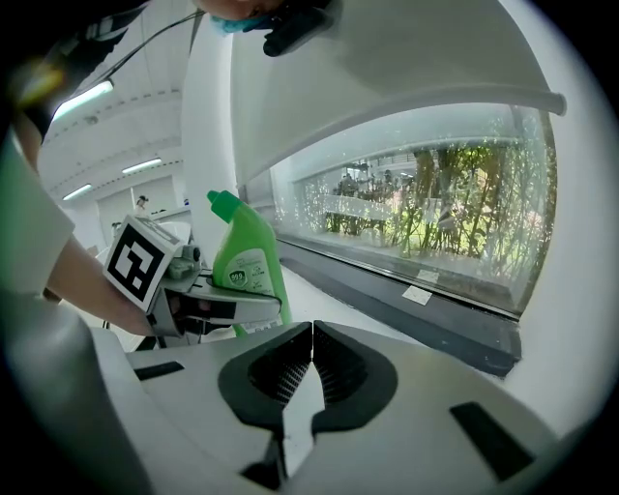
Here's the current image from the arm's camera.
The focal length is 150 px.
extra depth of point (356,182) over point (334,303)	9 cm.
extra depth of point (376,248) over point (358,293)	13 cm.
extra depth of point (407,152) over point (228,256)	11 cm.
